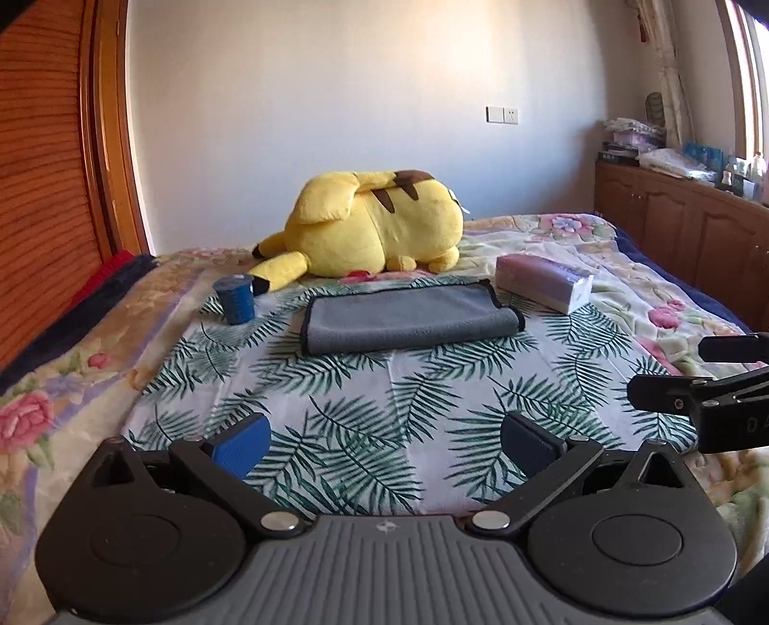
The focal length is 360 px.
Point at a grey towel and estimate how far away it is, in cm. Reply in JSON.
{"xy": [402, 326], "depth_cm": 47.2}
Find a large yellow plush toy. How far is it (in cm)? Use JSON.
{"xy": [369, 222], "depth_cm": 71.9}
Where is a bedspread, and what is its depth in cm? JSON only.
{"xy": [92, 408], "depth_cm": 35.5}
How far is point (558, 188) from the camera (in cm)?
169.0
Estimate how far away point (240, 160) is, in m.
1.517
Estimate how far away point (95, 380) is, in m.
0.406
